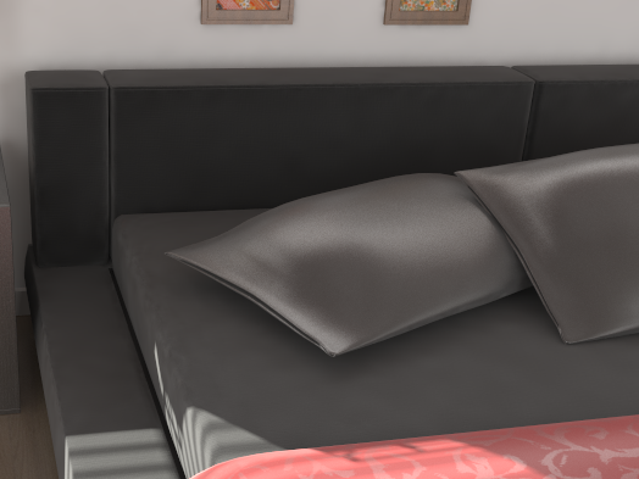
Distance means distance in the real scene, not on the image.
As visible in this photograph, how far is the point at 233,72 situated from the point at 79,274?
521 mm

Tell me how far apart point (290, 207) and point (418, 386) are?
433 mm

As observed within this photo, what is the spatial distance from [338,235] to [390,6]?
803mm

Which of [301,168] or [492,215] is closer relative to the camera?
[492,215]

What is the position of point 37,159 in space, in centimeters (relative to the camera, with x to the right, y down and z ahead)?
(-56, -16, 212)

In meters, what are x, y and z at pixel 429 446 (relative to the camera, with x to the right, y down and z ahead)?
(0.14, 0.27, 1.41)

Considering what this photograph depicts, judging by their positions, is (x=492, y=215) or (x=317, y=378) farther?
(x=492, y=215)

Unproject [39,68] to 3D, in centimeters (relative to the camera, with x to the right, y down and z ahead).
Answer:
(-58, -35, 224)

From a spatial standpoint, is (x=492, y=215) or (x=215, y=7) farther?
(x=215, y=7)

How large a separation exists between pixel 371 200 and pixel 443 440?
0.60 metres

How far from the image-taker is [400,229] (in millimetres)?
1856

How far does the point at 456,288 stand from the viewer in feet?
5.94

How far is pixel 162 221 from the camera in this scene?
217cm

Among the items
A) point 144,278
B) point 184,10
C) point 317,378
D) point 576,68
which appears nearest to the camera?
point 317,378

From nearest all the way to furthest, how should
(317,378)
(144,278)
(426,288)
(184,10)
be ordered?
(317,378)
(426,288)
(144,278)
(184,10)

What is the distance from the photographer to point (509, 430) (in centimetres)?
148

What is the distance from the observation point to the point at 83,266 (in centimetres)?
223

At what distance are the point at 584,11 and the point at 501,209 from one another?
2.66ft

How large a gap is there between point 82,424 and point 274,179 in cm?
80

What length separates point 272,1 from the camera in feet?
7.68

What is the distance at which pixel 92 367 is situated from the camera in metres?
1.84

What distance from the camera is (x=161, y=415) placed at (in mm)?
1764

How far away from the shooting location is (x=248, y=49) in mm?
2362
